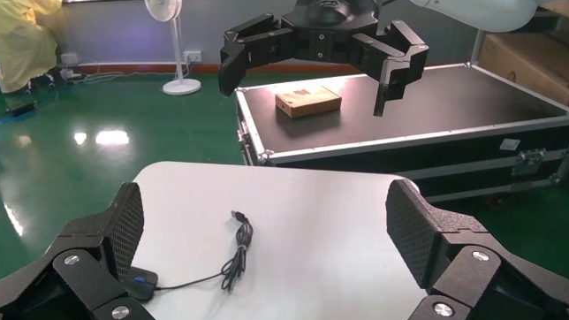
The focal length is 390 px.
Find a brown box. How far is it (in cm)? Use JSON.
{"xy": [307, 102], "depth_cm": 157.2}
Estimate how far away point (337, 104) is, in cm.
160.4
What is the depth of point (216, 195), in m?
0.778
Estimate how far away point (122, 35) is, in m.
3.411
